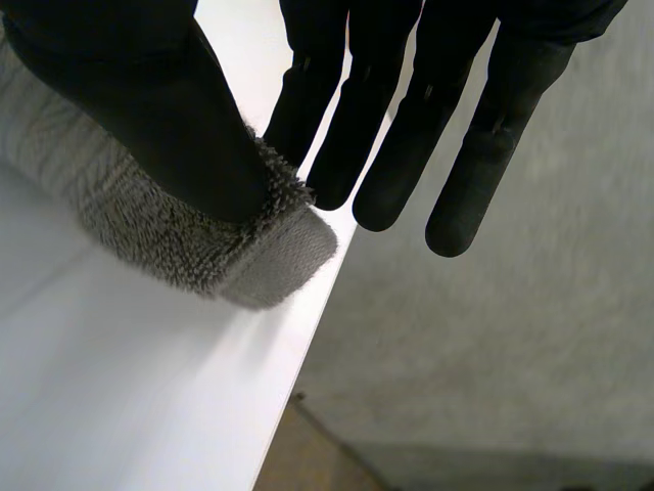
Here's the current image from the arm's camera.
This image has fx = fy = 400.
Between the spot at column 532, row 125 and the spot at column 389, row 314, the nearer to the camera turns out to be the spot at column 532, row 125.
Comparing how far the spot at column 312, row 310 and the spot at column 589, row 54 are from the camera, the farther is the spot at column 589, row 54.
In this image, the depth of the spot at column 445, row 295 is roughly 77.0 centimetres.
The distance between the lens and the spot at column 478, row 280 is 73.0 centimetres.
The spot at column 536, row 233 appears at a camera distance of 64.1 centimetres.
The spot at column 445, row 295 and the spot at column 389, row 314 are 12.9 centimetres apart.
